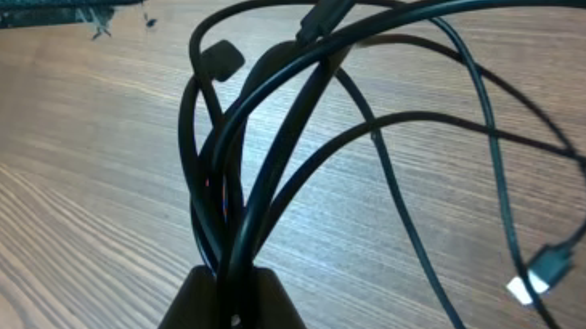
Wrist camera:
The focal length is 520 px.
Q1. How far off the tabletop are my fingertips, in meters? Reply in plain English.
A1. I'd estimate 0.258 m.

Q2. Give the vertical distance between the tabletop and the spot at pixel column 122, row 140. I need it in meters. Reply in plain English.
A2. It's 0.000 m up.

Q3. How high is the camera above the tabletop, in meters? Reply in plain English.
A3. The camera is at 0.343 m.

